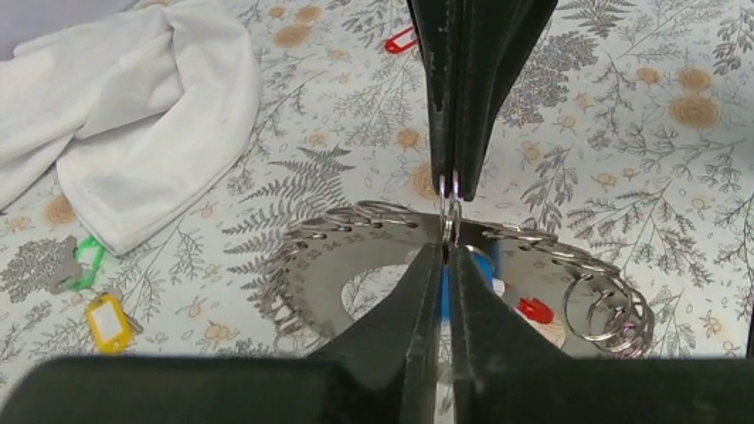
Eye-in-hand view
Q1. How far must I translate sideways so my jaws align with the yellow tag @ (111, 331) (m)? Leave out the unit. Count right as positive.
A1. -0.235

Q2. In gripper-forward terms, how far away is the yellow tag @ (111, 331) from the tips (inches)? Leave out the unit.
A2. 3.3

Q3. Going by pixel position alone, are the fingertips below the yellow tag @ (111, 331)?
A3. no

